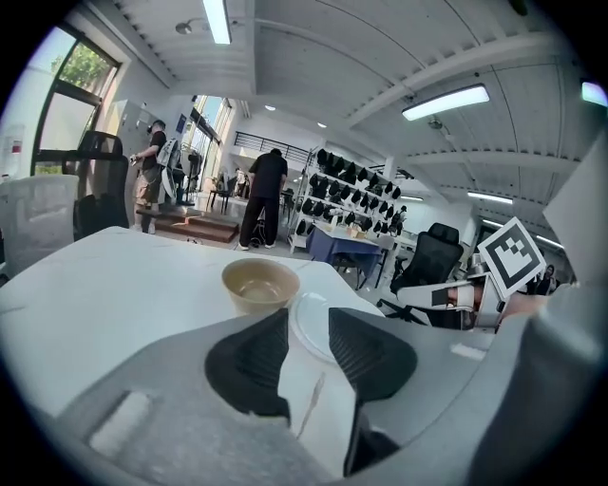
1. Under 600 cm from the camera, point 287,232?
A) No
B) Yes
B) Yes
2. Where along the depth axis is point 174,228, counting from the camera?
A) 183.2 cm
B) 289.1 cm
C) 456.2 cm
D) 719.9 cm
A) 183.2 cm
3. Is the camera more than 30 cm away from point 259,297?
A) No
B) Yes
A) No
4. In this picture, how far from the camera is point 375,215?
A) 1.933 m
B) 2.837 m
B) 2.837 m
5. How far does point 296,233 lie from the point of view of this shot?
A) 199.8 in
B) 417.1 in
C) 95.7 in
C) 95.7 in
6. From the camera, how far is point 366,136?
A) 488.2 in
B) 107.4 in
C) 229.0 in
B) 107.4 in
